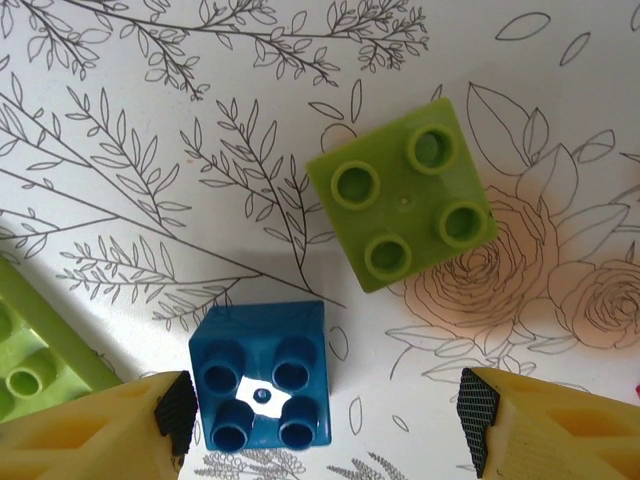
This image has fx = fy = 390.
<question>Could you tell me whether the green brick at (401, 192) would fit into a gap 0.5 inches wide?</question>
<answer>Nope</answer>
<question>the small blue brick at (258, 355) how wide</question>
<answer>1.2 inches</answer>
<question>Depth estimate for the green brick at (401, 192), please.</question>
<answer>3.1 inches</answer>
